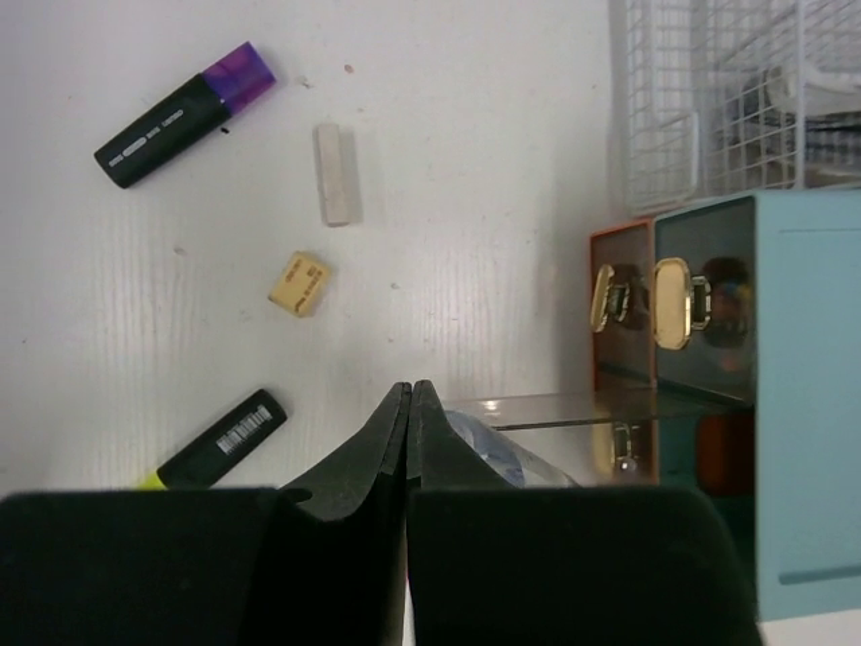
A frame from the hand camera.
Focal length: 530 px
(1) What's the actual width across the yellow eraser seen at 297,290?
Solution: Just about 23 millimetres.
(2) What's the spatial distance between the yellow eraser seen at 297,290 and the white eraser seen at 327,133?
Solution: Around 88 millimetres, point to point.
